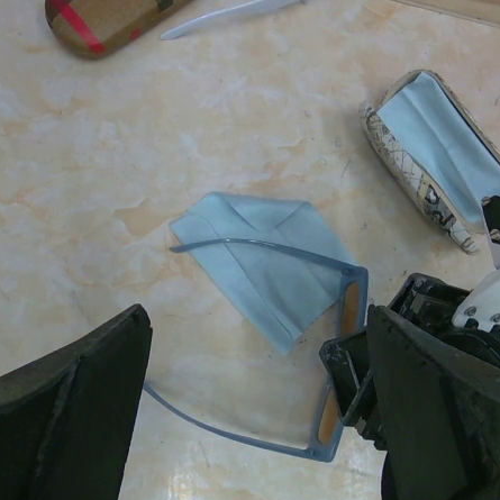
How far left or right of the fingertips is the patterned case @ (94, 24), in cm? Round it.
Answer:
left by 13
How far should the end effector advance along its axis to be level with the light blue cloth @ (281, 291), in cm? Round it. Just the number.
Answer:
13
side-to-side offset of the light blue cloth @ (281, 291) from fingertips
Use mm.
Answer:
right by 18
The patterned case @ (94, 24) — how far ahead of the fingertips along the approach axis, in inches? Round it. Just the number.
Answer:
11
